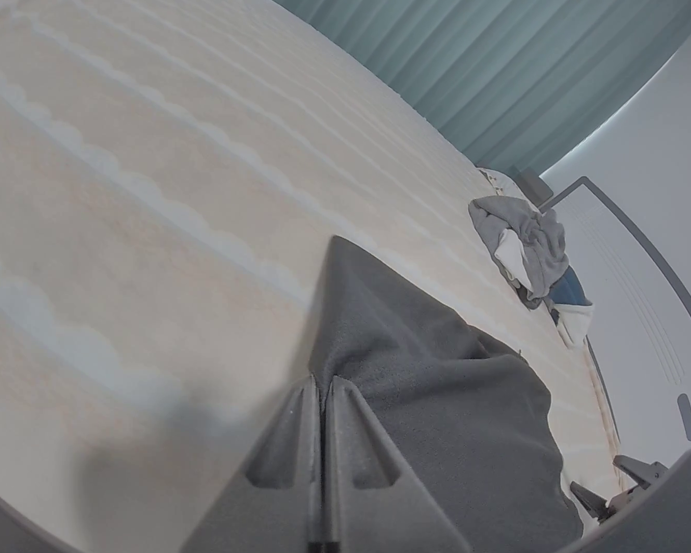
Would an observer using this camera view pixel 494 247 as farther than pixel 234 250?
Yes

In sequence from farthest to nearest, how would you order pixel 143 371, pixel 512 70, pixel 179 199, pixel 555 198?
pixel 555 198, pixel 512 70, pixel 179 199, pixel 143 371

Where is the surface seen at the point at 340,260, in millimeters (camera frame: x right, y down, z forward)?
(-3, -10, 169)

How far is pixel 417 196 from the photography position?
1.176 feet

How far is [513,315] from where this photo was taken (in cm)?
38.3

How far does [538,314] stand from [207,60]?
0.712 meters

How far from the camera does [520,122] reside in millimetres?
1313

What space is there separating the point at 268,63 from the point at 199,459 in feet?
1.392

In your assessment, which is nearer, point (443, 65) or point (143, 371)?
point (143, 371)

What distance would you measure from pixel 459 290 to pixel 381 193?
136 mm

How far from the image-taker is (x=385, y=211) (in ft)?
0.875

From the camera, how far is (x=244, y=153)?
17.1cm

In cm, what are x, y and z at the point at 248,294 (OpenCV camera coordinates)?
(-4.6, 0.9, 12.5)

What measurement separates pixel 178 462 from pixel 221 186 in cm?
13.9

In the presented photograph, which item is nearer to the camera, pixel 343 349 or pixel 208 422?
pixel 208 422

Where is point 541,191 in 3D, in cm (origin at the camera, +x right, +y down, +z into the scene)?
(119.9, -48.0, 139.4)

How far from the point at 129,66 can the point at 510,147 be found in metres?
1.903

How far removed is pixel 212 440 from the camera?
84mm

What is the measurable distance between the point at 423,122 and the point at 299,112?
929 mm

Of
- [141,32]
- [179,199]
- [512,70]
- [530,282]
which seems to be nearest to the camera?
[179,199]

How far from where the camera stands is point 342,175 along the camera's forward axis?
0.805 ft

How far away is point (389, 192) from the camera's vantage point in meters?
0.300

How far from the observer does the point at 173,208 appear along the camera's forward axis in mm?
116
